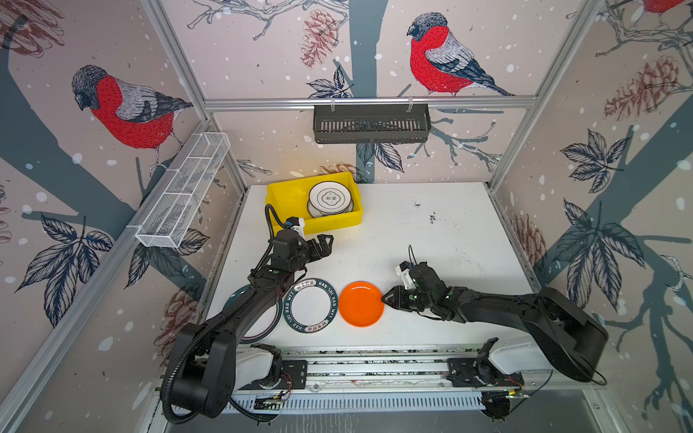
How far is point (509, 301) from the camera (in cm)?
52.4
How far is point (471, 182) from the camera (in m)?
1.278
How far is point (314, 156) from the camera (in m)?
1.181
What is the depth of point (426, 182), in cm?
129.3
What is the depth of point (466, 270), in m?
0.978
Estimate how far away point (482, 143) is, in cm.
112.9
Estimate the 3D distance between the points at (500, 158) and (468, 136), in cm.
21.0
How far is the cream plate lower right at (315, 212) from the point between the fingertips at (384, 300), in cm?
45.9
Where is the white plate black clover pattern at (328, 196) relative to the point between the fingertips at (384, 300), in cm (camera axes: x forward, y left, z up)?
26.9, 21.3, 35.1
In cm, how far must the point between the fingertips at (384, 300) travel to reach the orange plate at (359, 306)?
8.7
